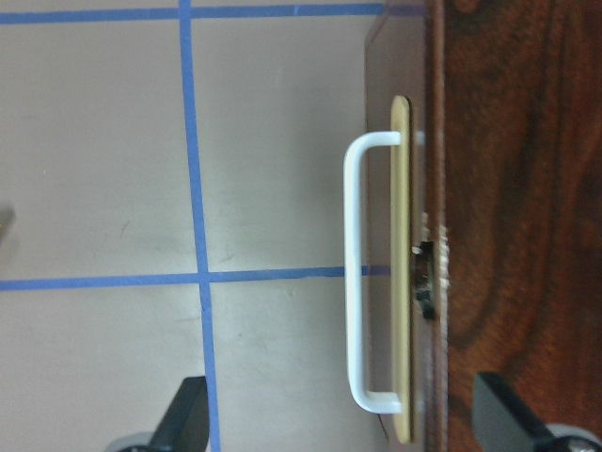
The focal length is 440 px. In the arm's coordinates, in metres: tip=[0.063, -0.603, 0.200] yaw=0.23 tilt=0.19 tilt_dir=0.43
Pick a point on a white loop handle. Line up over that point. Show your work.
White loop handle: at (374, 402)
Spot straight below the gripper: (274, 279)
Offset right in the image ≈ 0.053 m
Offset up in the image ≈ -0.067 m
Image right, in the arm's axes = (cos(yaw), sin(yaw)) = (cos(0.23), sin(0.23)) = (0.974, 0.228)
Image up, in the arm's axes = (-sin(yaw), cos(yaw)) = (-0.228, 0.974)
Move = offset right × image right + offset up × image up = 0.053 × (0.974, 0.228) + (-0.067) × (-0.228, 0.974) = (0.067, -0.053) m
New position = tip + move = (0.063, -0.603) + (0.067, -0.053) = (0.130, -0.656) m
Distance to move = √(0.067² + (-0.053)²) = 0.085 m
Lined up before moving (within 0.02 m)? 0.085 ≥ 0.02, so no
